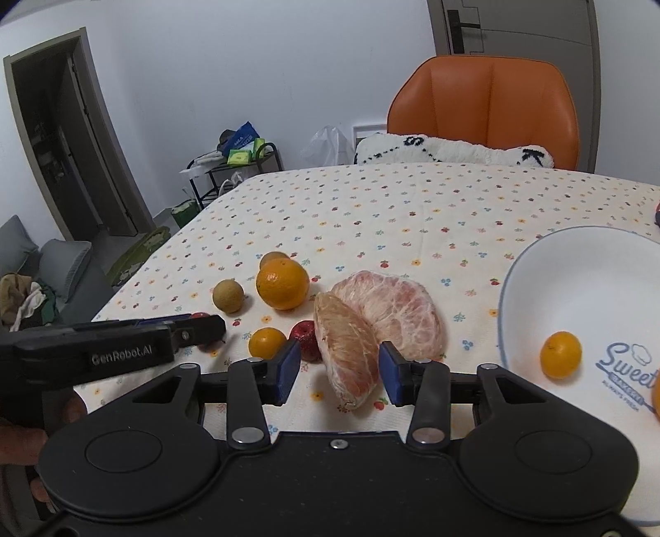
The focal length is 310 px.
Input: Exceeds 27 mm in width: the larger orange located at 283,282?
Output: Yes.
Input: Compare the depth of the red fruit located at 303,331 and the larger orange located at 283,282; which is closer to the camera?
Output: The red fruit.
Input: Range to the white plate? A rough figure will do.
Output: 166 mm.
